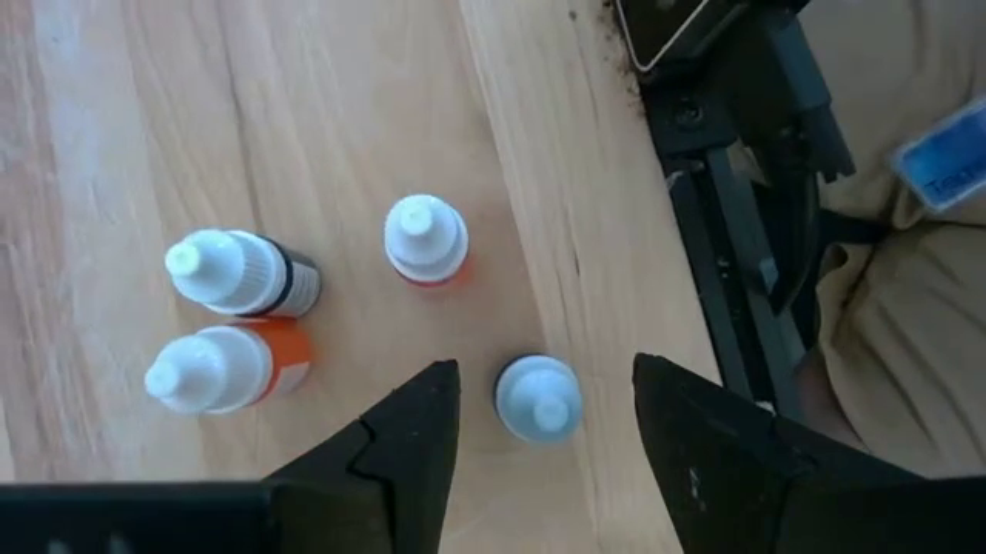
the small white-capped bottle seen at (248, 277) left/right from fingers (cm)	6 left
